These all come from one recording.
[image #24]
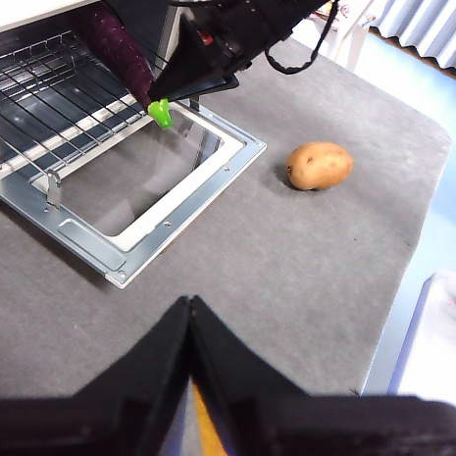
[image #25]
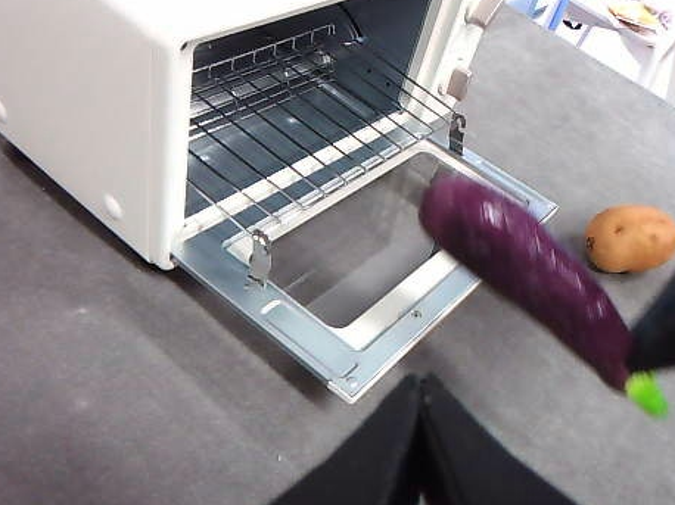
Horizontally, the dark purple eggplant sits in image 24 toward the left.
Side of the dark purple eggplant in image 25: right.
